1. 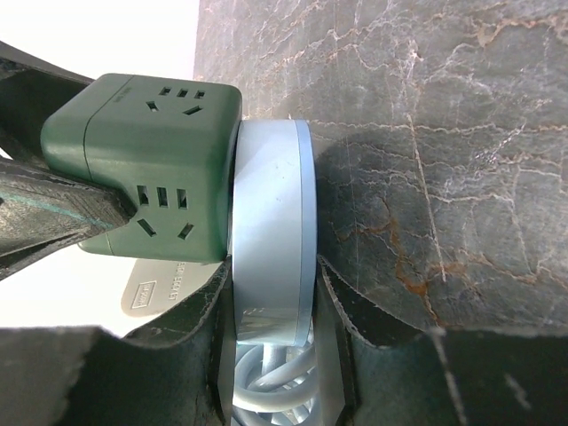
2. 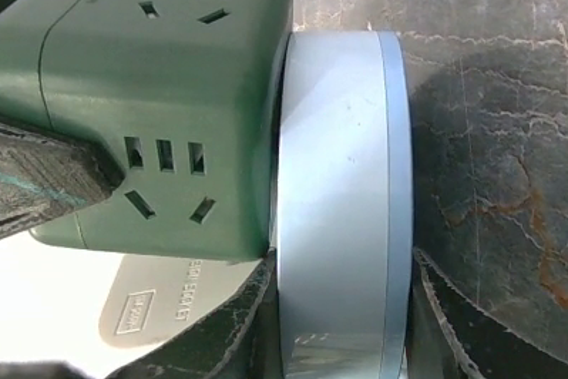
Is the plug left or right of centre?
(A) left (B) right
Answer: A
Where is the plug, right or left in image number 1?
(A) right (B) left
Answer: B
